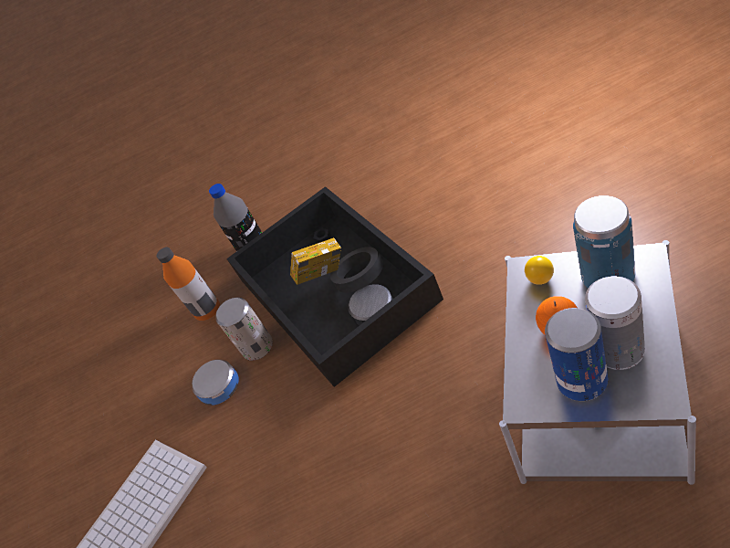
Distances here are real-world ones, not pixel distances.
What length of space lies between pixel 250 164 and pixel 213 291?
0.407 meters

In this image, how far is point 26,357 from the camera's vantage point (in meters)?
1.640

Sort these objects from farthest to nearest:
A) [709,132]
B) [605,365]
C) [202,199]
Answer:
[202,199] → [709,132] → [605,365]

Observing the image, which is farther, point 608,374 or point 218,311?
point 218,311

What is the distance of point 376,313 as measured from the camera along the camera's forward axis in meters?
1.301

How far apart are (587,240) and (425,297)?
16.24 inches

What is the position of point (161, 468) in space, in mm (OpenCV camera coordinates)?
(-360, 344, 1305)

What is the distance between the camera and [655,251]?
3.523 ft

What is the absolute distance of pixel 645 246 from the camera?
1.086 meters

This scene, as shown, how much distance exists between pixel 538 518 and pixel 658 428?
217mm

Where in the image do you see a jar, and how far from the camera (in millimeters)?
(604,239), 969 millimeters

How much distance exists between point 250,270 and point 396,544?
0.682 metres

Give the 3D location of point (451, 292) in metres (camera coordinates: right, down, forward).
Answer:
(0.161, 0.035, 1.376)

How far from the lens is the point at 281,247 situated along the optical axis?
61.97 inches

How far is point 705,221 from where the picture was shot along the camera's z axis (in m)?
1.298

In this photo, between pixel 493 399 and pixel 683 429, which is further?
pixel 493 399

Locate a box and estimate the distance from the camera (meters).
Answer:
[315,260], 1.389 meters

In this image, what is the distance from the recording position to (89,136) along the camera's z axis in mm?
2200

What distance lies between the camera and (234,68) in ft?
7.182
